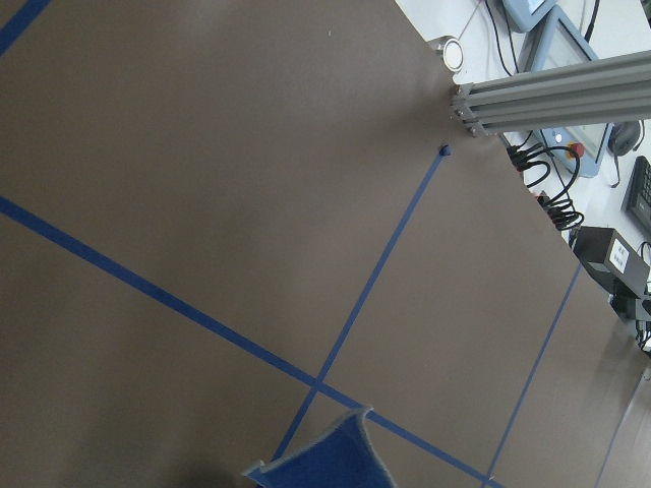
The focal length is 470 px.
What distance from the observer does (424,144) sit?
1.883 feet

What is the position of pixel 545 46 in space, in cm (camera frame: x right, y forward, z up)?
(38.1, 81.9, 34.8)

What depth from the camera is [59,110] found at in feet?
1.146

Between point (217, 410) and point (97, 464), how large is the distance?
107 mm

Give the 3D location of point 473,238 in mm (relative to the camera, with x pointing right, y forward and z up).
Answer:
(202, 649, 12)

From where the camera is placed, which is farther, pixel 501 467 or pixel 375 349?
pixel 501 467

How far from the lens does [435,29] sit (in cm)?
70.0

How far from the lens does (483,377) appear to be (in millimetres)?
699

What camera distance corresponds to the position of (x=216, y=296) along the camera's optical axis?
1.434ft

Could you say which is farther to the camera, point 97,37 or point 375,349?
point 375,349

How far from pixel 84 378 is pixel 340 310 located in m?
0.258

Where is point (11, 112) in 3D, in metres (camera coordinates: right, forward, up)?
(-0.222, 0.332, 0.095)

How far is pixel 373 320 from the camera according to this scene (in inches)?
21.91

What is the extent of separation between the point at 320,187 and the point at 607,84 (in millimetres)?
290

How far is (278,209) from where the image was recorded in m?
0.466

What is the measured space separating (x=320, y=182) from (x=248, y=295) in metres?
0.138

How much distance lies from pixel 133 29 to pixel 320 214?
235mm

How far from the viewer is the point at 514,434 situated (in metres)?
0.763

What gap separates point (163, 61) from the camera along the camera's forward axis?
1.273ft

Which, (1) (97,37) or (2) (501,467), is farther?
(2) (501,467)

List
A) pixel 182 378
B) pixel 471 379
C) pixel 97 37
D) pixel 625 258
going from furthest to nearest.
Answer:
pixel 625 258
pixel 471 379
pixel 182 378
pixel 97 37

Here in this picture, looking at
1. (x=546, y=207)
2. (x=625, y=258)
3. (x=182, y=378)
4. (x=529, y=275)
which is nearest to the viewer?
(x=182, y=378)

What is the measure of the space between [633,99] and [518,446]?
0.572 metres
